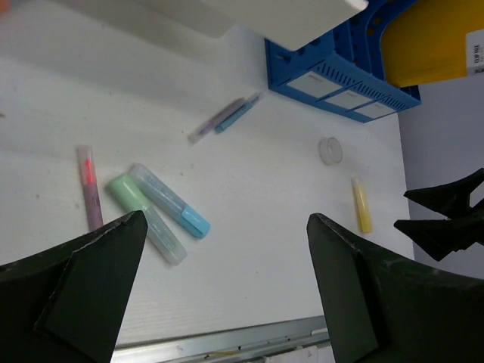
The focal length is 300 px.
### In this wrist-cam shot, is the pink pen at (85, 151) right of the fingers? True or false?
false

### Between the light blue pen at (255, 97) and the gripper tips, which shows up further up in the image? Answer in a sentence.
The light blue pen at (255, 97) is further up in the image.

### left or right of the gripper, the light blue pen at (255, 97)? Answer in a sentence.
The side of the gripper that the light blue pen at (255, 97) is on is the right.

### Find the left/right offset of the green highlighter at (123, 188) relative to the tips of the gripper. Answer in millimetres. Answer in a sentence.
The off-center distance of the green highlighter at (123, 188) from the gripper centerline is 113 mm left.

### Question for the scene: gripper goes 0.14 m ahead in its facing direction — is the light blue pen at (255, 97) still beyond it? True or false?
true

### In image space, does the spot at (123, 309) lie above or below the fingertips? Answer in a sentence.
The spot at (123, 309) appears below the fingertips in the image.

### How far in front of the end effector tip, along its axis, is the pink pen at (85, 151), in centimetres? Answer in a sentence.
The axial distance from the jaws to the pink pen at (85, 151) is 13.5 cm.

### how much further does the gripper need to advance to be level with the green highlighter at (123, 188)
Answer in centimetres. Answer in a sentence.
The green highlighter at (123, 188) lies ahead of the gripper tips, along the gripper axis, by 11.0 cm.

